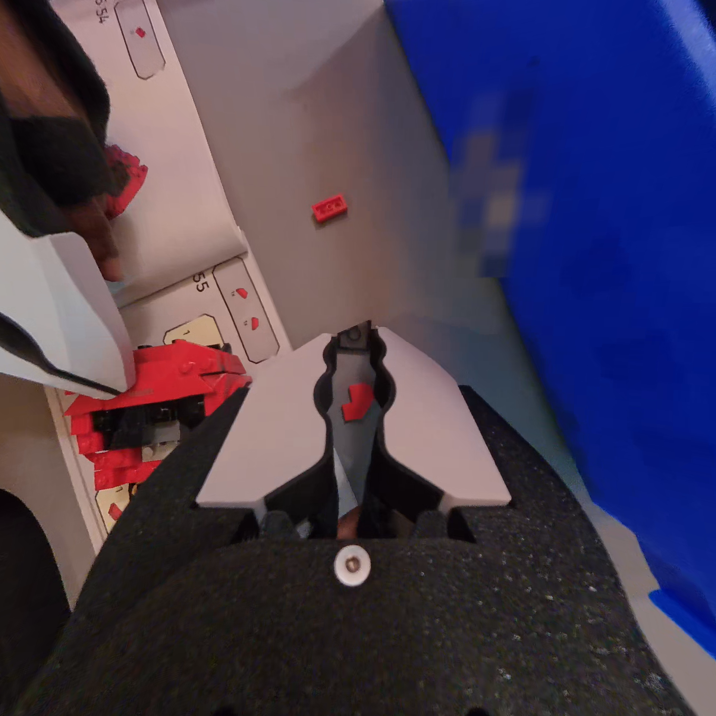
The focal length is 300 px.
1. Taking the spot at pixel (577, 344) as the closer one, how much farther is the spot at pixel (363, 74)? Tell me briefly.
By about 6.4cm.
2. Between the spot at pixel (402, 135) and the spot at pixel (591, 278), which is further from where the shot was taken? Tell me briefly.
That would be the spot at pixel (402, 135).
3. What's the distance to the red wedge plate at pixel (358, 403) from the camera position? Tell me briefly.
Close to 14.1cm.
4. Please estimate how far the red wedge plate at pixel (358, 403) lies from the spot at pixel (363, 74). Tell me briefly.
About 17.0cm.
